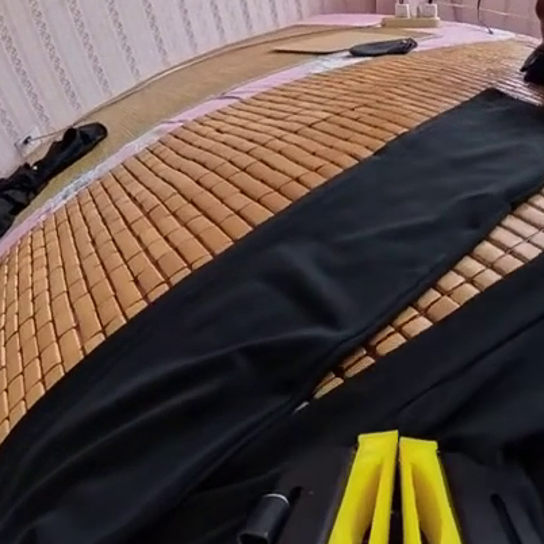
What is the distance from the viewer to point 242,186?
0.49 metres

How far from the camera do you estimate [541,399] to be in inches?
6.81

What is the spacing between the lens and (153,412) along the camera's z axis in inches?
9.93

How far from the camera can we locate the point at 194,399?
251 mm

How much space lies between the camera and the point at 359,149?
19.09 inches

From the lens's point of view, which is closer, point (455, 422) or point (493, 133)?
point (455, 422)

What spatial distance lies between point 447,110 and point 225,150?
32.2cm

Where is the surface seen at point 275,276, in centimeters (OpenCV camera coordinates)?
(0.3, 0.4, 33.1)

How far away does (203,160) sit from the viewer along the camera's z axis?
1.952ft

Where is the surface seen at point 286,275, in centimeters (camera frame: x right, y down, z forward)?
(1.2, 0.3, 32.8)

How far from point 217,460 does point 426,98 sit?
62.5 cm

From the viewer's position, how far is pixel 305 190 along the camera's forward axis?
0.44 metres

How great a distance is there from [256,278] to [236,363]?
9.2 cm

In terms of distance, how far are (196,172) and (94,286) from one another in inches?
8.46

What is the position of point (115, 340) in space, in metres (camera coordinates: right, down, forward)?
(-0.142, 0.050, 0.342)

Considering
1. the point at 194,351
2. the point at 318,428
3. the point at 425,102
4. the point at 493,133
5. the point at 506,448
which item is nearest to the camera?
the point at 506,448

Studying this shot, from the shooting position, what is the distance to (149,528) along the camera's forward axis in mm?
187

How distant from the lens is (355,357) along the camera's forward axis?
244mm

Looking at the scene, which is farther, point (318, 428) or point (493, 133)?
point (493, 133)

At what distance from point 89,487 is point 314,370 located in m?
0.17

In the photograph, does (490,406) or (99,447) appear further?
(99,447)

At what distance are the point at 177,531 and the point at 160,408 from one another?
0.09m

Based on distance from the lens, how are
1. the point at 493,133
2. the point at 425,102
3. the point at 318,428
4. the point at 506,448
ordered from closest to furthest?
the point at 506,448
the point at 318,428
the point at 493,133
the point at 425,102
